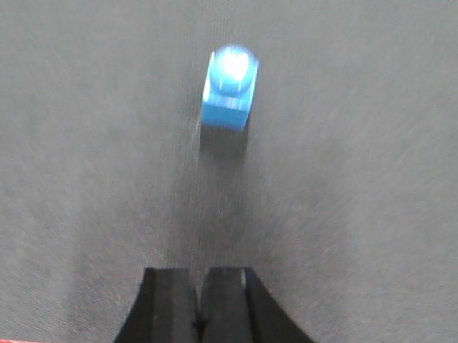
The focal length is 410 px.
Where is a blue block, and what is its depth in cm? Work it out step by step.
Location: (233, 67)
Opposite edges: (205, 81), (253, 91)
Size in pixels = sqrt((253 - 205)^2 + (91 - 81)^2) = 49 px
Actual size ≈ 3.1 cm
Distance = focal length * actual size / size in pixels = 410 * 3.1 / 49 = 25.9 cm
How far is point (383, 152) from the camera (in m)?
0.30
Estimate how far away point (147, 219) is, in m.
0.28
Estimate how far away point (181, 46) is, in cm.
32.3
